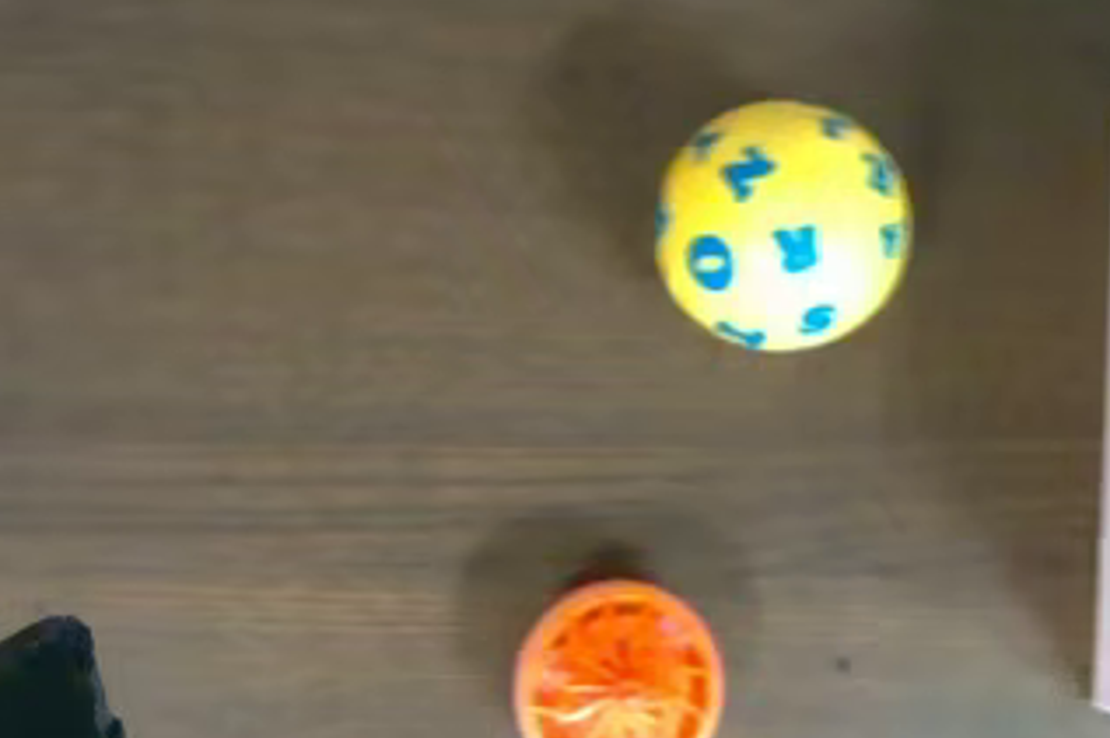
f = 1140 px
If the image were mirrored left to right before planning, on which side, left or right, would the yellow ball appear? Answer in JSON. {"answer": "left"}
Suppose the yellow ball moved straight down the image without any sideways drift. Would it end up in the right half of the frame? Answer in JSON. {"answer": "yes"}
